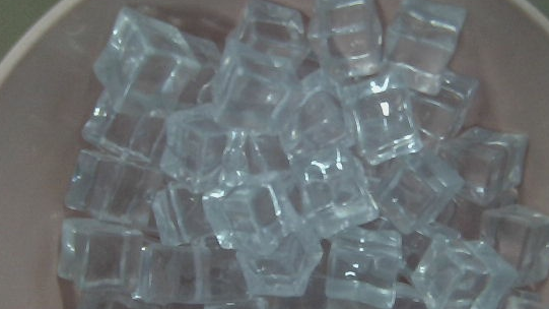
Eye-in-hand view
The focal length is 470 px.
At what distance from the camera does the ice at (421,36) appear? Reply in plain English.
In camera coordinates, the ice at (421,36) has a depth of 15.3 cm.
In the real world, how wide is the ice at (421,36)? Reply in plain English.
The ice at (421,36) has a width of 2.3 cm.
